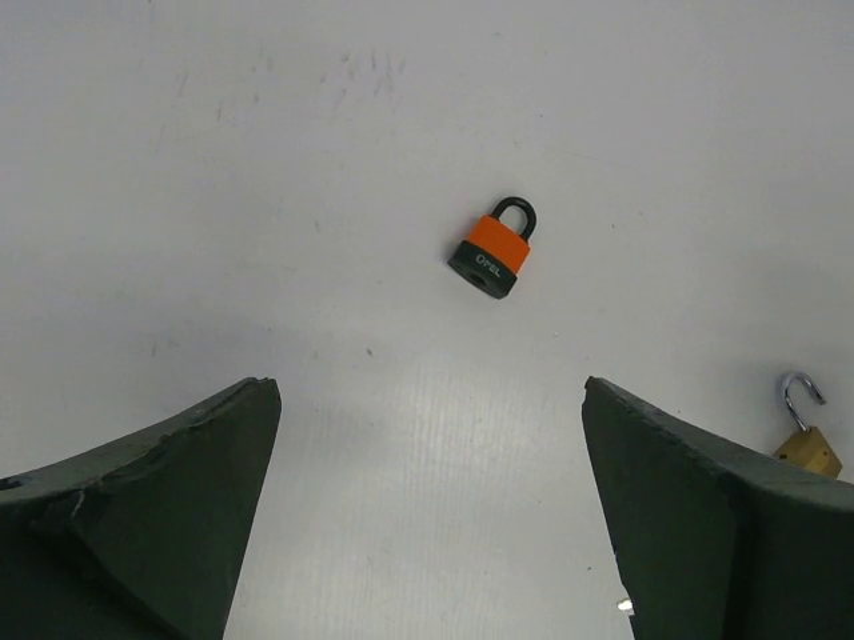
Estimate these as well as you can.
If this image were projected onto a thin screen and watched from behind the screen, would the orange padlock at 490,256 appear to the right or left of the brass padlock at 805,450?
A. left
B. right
B. right
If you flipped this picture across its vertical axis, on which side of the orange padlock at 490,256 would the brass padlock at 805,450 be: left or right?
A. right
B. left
B. left
